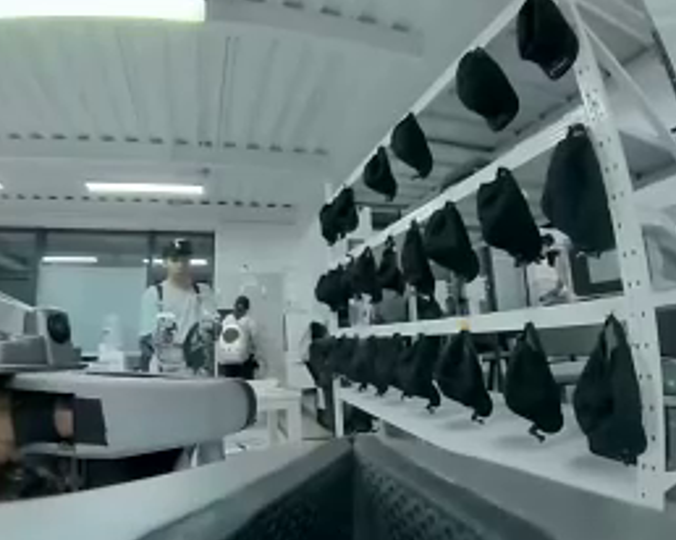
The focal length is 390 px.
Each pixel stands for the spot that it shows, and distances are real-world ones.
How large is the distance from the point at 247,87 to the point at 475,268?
255.3 centimetres

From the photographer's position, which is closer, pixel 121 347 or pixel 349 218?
pixel 349 218

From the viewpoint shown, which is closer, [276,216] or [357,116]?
[357,116]

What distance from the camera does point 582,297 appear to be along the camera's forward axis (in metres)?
0.99

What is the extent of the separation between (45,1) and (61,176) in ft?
9.84

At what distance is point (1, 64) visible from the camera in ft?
7.25

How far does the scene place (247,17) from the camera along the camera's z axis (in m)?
2.00

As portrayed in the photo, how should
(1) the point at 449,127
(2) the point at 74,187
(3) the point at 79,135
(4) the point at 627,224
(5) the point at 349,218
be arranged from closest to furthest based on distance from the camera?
(4) the point at 627,224 → (1) the point at 449,127 → (5) the point at 349,218 → (3) the point at 79,135 → (2) the point at 74,187

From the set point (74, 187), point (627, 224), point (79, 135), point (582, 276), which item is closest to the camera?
point (627, 224)

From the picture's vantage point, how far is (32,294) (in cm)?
408.3

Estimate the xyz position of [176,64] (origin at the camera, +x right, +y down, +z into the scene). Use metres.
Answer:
(-1.189, -1.483, 2.563)

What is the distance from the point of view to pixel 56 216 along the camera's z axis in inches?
163.35

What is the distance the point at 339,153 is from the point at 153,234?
2.49 meters

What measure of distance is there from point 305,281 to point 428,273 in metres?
3.74

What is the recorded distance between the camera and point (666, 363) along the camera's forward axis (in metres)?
0.79

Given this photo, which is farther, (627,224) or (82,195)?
(82,195)

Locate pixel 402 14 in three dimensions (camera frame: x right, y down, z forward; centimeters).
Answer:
(39.8, -161.7, 219.7)

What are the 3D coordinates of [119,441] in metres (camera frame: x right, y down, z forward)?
(-0.092, 0.073, 0.150)

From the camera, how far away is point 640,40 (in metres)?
0.99

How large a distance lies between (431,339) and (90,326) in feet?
14.60

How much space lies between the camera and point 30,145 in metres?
3.25

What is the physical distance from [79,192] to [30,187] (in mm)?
627

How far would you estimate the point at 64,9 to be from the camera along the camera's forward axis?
1472 mm
